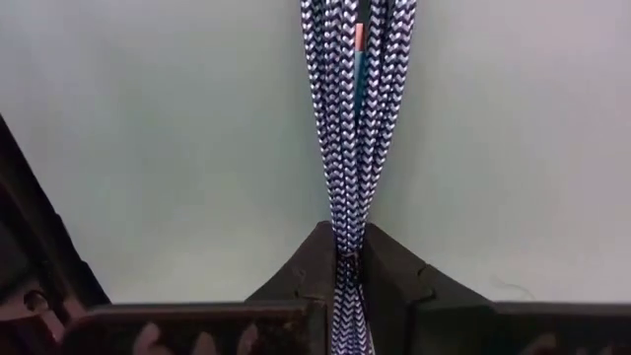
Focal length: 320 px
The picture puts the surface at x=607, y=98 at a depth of 8 centimeters.
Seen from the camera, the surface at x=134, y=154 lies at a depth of 10 centimeters.
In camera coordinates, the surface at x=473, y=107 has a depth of 9 centimeters.
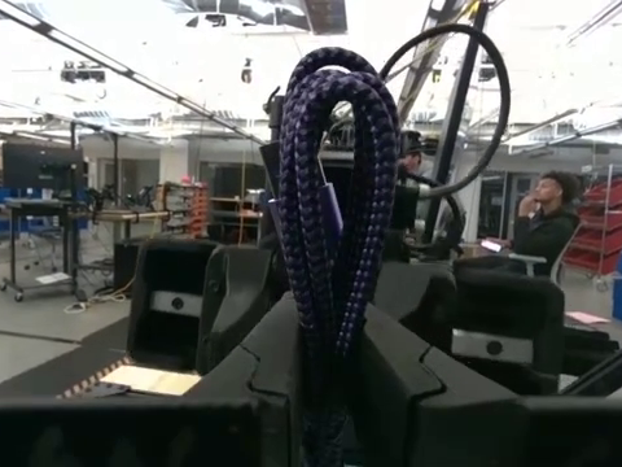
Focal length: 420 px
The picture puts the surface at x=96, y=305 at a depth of 415 centimeters.
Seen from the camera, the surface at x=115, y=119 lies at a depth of 539 centimeters.
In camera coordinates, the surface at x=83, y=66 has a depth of 511 centimeters.
